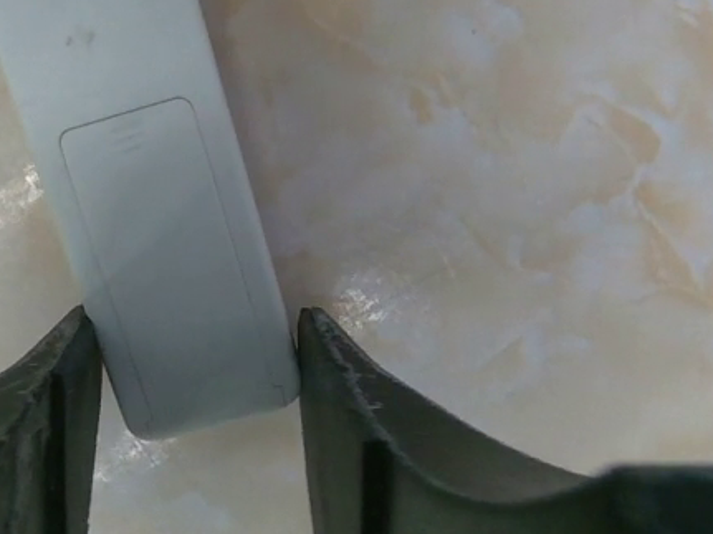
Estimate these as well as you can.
pixel (569, 184) depth (centimetres): 16
pixel (346, 430)/pixel (693, 156) farther from lens: pixel (693, 156)
farther target (pixel (320, 80), pixel (695, 187)): pixel (695, 187)
depth to pixel (530, 181) (centimetres): 16
pixel (617, 28) distance from lens (centimetres): 15
pixel (530, 181) to pixel (617, 28) straight line (centimetres): 3
